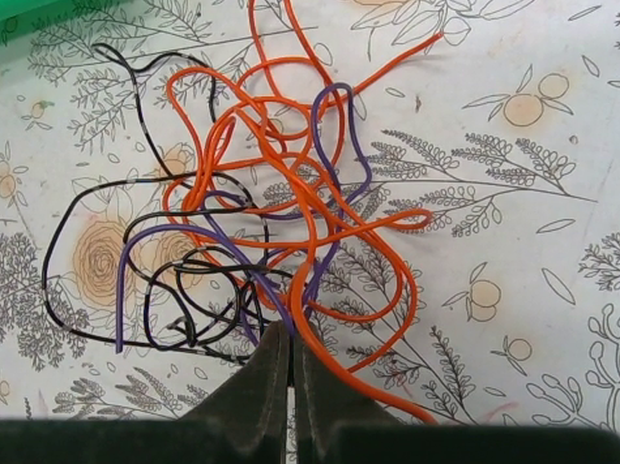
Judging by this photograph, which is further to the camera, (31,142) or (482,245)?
(31,142)

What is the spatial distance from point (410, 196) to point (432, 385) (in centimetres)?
6.5

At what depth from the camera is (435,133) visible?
0.583ft

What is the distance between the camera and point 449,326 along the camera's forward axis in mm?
170

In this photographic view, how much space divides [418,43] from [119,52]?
0.136 meters

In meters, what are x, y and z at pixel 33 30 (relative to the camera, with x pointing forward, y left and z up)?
(0.259, 0.139, 0.101)

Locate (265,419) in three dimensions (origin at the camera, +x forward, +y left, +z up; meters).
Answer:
(0.078, 0.007, -0.029)

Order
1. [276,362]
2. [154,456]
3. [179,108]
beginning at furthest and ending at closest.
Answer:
[179,108]
[276,362]
[154,456]

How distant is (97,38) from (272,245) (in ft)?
0.476

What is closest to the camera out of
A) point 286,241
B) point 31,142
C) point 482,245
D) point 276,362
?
point 276,362

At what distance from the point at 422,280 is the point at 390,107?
6.2 centimetres

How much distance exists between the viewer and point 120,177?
0.229 metres

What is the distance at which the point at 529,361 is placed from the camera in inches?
6.28

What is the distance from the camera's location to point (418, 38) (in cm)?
18.3

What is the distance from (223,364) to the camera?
0.201m

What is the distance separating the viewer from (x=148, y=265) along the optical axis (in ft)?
0.720

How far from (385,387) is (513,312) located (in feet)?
0.163

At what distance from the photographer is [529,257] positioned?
6.40 inches

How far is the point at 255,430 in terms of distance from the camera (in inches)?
2.80

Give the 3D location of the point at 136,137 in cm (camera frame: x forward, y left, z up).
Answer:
(22.8, 7.7, 4.2)

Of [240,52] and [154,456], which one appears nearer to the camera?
[154,456]

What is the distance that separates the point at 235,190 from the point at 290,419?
0.137 metres

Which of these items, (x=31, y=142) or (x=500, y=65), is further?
(x=31, y=142)
